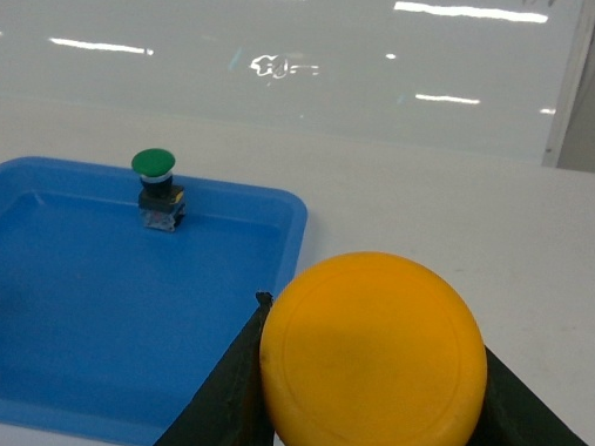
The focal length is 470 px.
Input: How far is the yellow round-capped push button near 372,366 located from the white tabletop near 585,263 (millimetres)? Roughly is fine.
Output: 476 mm
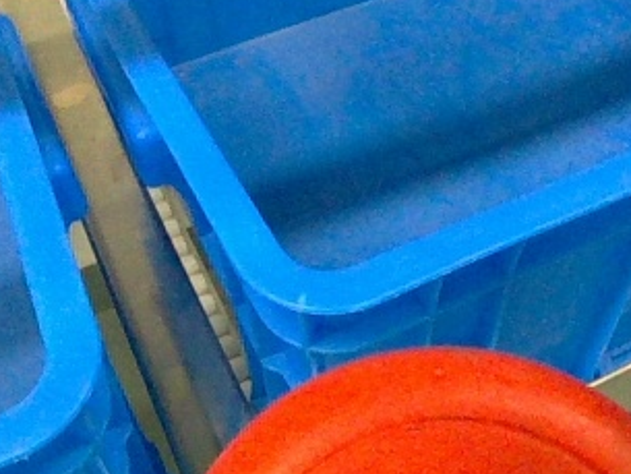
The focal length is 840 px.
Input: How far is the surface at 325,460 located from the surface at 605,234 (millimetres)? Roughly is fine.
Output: 223 mm
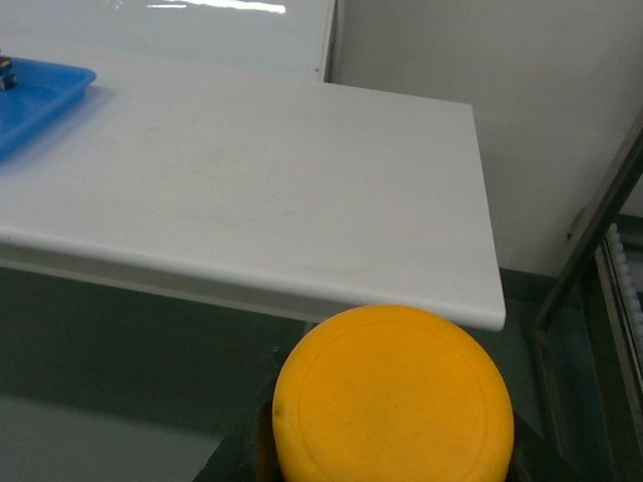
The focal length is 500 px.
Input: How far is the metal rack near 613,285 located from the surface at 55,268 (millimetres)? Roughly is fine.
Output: 1161 mm
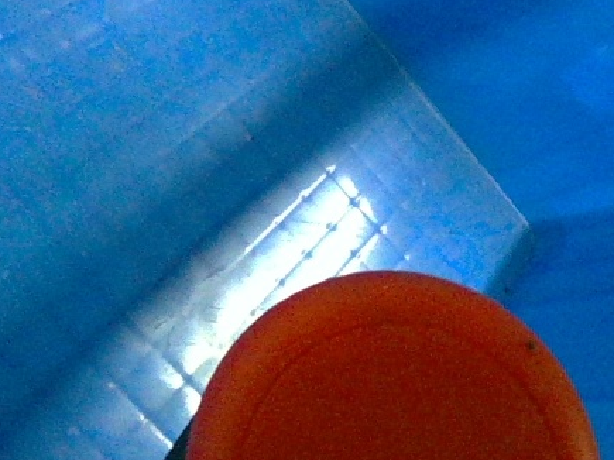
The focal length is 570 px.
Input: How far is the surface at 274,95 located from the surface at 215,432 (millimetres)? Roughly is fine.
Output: 260 mm
